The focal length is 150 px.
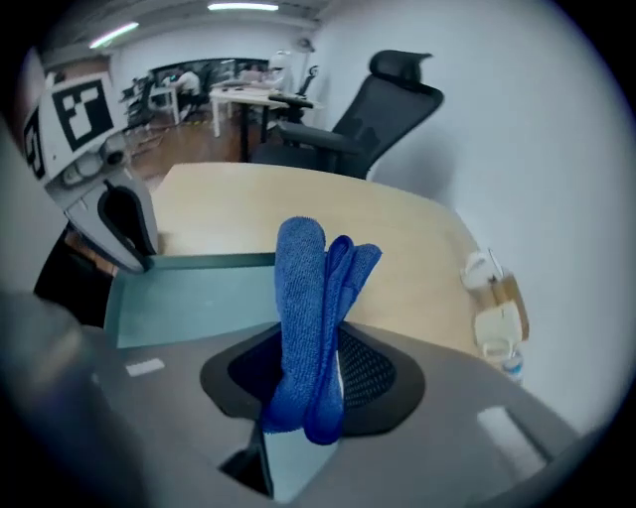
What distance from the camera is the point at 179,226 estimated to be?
0.16 meters

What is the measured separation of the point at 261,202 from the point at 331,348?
216mm

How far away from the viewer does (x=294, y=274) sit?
3.97 inches

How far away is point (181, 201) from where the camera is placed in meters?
0.18

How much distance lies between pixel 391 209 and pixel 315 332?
32.5 cm

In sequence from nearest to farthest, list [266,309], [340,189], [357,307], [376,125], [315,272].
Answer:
[315,272], [266,309], [357,307], [340,189], [376,125]

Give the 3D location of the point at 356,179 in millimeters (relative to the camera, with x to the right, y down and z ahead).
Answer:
(98, -179, 350)

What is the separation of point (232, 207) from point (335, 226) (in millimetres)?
163

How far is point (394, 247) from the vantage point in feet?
0.84

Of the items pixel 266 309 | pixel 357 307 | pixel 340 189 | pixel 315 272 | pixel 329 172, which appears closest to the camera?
pixel 315 272

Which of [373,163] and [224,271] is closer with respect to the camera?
[224,271]

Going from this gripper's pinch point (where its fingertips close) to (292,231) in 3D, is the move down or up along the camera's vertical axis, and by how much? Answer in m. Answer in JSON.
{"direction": "up", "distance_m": 0.067}

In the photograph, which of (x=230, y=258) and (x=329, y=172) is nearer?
(x=230, y=258)

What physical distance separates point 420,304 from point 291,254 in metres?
0.23

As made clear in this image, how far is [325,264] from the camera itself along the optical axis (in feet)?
0.38

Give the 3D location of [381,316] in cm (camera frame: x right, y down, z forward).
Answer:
(8.5, 8.8, 18.1)

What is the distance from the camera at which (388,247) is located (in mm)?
251

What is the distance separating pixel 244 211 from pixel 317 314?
0.18 metres

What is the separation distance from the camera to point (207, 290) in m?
0.14

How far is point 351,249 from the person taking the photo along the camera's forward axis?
127 millimetres

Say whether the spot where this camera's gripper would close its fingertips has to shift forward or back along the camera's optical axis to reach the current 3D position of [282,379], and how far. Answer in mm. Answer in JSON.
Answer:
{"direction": "back", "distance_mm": 19}

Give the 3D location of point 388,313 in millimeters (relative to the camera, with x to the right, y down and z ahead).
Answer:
(97, 87, 185)

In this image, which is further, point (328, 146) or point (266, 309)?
point (328, 146)

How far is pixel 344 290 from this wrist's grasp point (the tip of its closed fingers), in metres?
0.04

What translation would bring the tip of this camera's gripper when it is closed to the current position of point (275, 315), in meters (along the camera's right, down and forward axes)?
(-0.036, 0.016, 0.040)

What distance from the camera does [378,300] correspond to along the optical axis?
19.1 centimetres

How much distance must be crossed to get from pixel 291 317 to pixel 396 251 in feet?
0.76
